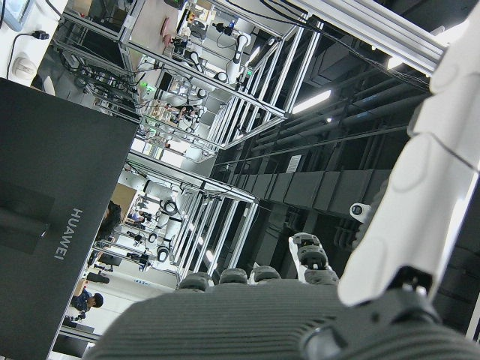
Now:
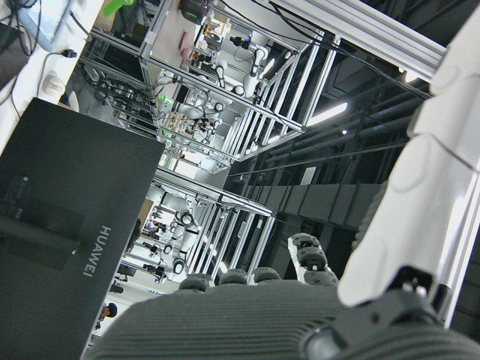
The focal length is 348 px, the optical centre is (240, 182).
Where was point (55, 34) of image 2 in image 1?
[23, 14]
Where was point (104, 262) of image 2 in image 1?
[76, 244]
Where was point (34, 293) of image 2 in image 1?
[4, 277]
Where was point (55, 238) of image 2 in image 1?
[23, 220]
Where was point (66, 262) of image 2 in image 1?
[36, 245]
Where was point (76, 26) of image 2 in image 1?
[48, 6]
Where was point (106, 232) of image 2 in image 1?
[78, 215]
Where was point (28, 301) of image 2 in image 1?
out of view
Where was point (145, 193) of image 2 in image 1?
[117, 176]
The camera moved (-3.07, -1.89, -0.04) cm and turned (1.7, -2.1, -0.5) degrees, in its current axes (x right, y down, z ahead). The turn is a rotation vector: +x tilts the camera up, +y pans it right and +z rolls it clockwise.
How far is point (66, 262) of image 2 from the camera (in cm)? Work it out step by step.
In image 1: (36, 245)
Lens distortion: small
Corrected for the turn = (36, 245) rotated by (-1.7, 2.1, 0.5) degrees = (51, 253)
Disparity in x = 51 - 66 = -15 px
Pixels from centre = 51 - 240 = -189 px
Depth = (focal length × move right - pixels from centre × move ahead) / disparity = (348 × (-3.07) - (-189) × (-0.04)) / (-15) = (-1068.36 - 7.56) / (-15) = -1075.92 / (-15) = 71.7 cm
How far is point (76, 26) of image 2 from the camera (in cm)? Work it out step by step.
In image 1: (48, 6)
Lens distortion: small
Corrected for the turn = (48, 6) rotated by (-1.7, 2.1, 0.5) degrees = (68, 20)
Disparity in x = 68 - 76 = -8 px, too small to triangulate
Estimated depth ≈ 108.7 cm
